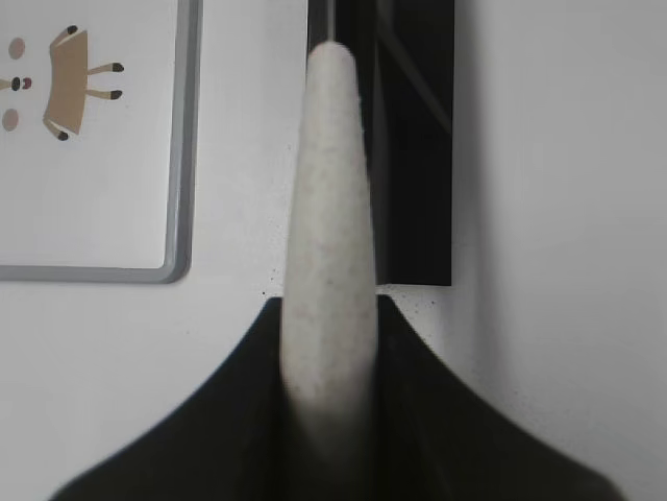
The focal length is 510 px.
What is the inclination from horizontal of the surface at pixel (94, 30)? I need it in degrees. 0 deg
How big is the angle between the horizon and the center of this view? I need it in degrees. 80 deg
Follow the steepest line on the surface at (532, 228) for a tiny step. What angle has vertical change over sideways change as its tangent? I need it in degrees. 0 deg
